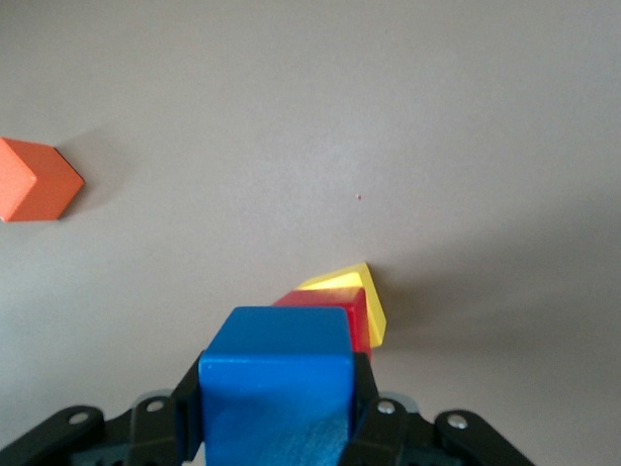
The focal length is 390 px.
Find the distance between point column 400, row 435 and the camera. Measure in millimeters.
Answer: 101
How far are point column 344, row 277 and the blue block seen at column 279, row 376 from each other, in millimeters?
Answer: 143
